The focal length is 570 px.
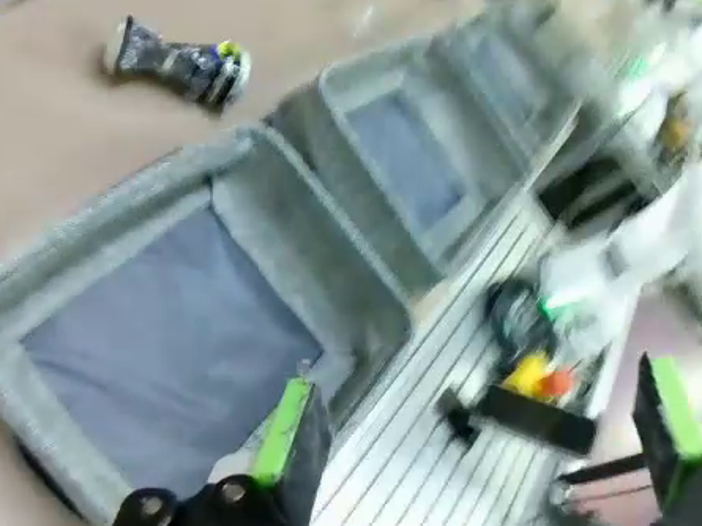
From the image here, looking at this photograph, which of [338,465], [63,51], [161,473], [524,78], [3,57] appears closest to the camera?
[161,473]

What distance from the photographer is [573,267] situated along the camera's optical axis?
37.30 inches

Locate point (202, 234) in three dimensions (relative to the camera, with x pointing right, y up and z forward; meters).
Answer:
(-0.123, 0.023, 0.465)

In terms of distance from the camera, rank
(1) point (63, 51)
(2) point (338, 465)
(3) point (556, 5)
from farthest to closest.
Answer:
(3) point (556, 5)
(2) point (338, 465)
(1) point (63, 51)

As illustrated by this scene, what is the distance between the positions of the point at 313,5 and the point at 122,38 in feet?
1.09

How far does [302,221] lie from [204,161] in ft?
0.36

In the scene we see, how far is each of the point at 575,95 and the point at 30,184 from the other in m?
0.85

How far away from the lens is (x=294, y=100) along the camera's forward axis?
503 mm

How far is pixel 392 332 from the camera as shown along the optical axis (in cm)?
48.2

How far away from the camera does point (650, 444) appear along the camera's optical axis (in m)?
0.12

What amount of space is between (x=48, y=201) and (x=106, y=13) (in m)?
0.21

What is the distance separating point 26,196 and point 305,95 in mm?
251

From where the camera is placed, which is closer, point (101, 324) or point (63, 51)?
point (101, 324)

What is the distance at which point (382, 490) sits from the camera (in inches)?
24.92

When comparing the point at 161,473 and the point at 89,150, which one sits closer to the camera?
the point at 161,473

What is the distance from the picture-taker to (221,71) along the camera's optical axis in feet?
1.59

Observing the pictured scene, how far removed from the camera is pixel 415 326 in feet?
1.53

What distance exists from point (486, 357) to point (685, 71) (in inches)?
58.15

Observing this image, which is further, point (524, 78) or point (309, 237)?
point (524, 78)

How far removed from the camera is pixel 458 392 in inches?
30.64

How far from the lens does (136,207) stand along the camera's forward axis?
379 mm

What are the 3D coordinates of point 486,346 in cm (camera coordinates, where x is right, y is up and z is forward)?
(20.6, -12.9, 85.1)

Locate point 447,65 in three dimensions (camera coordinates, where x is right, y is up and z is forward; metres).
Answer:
(0.120, 0.247, 0.681)
